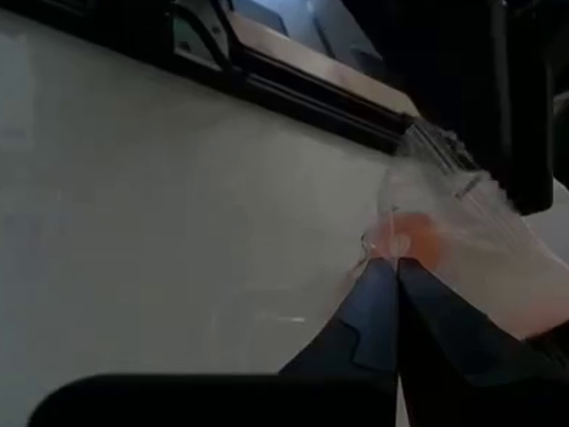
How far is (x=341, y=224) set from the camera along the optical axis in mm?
380

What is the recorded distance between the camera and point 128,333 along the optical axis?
235mm

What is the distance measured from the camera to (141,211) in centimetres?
28.6

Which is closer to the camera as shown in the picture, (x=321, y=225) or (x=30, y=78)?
(x=30, y=78)

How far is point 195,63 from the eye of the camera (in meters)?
0.394

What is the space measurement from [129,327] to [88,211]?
71 mm

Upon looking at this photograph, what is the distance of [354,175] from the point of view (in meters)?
0.439

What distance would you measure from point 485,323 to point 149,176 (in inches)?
10.51

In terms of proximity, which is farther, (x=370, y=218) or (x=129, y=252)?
(x=370, y=218)

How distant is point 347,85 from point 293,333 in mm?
340

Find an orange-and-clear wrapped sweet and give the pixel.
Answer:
[412, 237]

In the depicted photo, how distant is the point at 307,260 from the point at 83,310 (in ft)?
0.485

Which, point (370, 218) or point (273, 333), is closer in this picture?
point (273, 333)

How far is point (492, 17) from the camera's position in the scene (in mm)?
99

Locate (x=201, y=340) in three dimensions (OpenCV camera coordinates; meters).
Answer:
(-0.042, 0.065, 0.250)

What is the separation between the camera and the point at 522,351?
0.196 feet

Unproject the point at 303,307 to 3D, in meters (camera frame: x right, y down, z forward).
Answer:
(0.013, 0.060, 0.299)

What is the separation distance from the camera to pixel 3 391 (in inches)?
7.73
